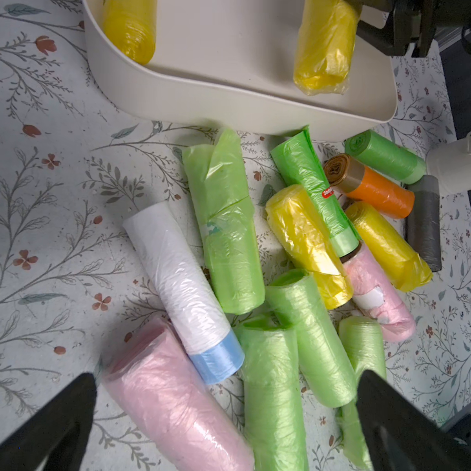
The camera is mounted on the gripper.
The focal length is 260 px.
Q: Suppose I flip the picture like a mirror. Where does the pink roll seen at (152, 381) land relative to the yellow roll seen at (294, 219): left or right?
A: Right
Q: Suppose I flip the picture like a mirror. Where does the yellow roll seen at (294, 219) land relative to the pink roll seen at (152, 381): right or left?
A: Left
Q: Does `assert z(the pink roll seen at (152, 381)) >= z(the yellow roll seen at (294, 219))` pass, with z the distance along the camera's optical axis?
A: No
